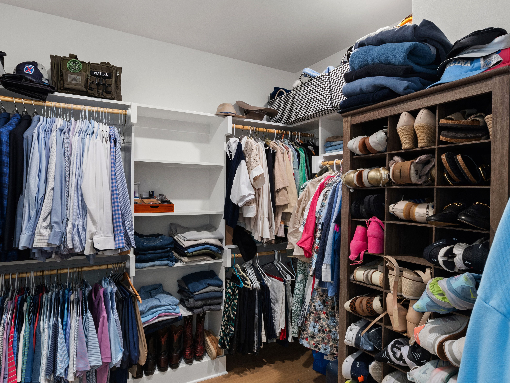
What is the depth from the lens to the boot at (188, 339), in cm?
249.4
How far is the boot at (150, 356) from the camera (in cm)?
234.8
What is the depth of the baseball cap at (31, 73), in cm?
190.3
